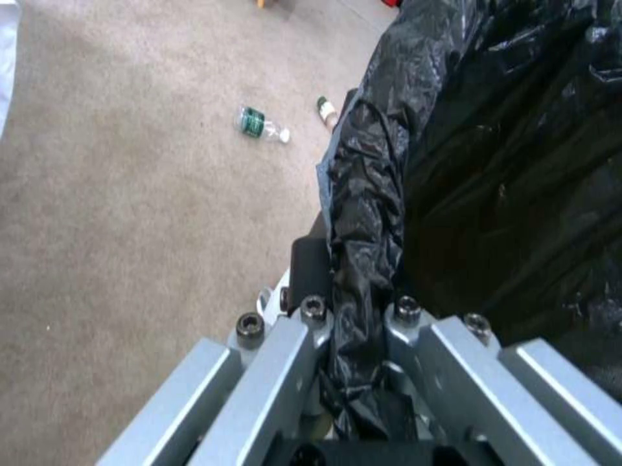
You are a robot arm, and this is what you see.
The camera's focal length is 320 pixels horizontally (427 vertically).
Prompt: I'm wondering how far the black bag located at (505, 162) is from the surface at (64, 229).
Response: ~70.3 centimetres

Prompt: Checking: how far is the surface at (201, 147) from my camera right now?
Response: Roughly 85.5 centimetres from the viewpoint.

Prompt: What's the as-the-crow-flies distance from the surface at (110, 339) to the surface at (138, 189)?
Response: 27.8 centimetres

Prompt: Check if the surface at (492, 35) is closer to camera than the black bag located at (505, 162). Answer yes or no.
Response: Yes.

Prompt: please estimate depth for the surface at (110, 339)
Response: About 52.2 centimetres.

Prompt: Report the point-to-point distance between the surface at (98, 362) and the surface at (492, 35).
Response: Approximately 59.6 centimetres.

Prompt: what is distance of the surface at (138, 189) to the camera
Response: It's 70.0 centimetres away.

